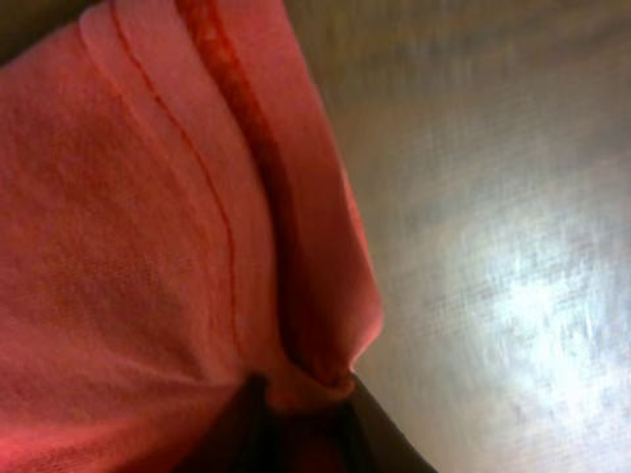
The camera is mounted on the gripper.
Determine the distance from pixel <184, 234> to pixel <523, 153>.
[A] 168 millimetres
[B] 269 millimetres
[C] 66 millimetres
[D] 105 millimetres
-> [C] 66 millimetres
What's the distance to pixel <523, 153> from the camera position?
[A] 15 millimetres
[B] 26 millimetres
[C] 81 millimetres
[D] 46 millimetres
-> [C] 81 millimetres
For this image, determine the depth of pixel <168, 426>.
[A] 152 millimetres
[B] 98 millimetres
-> [B] 98 millimetres
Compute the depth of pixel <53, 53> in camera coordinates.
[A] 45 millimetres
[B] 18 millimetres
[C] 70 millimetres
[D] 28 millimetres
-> [C] 70 millimetres
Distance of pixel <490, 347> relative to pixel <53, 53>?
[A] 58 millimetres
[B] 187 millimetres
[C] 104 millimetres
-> [C] 104 millimetres
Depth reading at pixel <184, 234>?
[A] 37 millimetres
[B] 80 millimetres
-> [B] 80 millimetres
